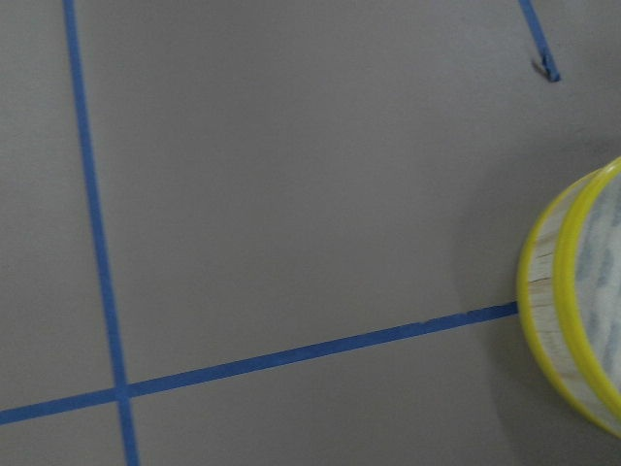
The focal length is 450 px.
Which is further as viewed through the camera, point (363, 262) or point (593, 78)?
point (593, 78)

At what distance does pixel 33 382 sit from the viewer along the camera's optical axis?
33.8 centimetres

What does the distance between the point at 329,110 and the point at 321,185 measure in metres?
0.067

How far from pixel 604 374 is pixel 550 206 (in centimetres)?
12.4

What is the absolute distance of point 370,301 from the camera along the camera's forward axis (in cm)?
34.6

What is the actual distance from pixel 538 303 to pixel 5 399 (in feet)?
1.286

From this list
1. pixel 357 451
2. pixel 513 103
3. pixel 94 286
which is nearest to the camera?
pixel 357 451

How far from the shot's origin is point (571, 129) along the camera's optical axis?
0.373 meters

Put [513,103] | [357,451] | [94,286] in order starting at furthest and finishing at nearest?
[513,103] → [94,286] → [357,451]

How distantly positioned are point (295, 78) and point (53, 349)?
0.951ft

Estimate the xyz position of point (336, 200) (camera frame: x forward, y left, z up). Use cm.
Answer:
(36.3, -2.0, 2.8)

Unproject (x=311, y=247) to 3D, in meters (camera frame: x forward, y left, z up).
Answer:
(0.355, -0.001, -0.009)

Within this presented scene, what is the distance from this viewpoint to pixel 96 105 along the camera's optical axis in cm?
38.2

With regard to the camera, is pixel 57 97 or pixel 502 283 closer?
pixel 502 283

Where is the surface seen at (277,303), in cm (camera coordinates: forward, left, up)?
(34.7, 2.6, -5.2)

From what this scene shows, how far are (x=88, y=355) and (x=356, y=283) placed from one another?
0.690ft

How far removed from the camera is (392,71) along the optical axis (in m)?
0.385

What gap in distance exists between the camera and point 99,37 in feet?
1.298

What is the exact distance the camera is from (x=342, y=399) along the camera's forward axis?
333 millimetres

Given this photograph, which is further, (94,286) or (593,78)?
(593,78)

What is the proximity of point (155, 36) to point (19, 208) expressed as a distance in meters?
0.185

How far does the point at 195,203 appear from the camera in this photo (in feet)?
1.193

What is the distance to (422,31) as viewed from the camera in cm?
39.3
